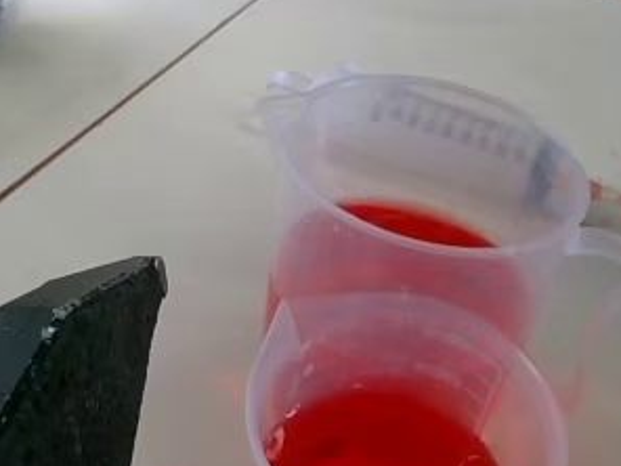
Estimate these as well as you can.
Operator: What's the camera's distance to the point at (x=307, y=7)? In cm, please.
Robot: 55.5 cm.
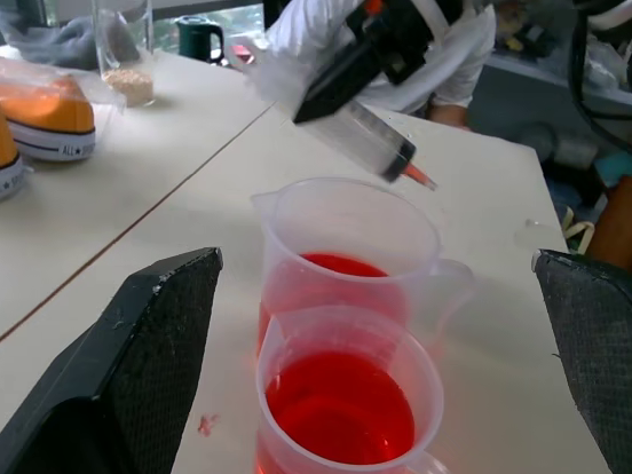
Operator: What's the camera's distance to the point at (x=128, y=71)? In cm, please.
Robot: 53.4 cm.
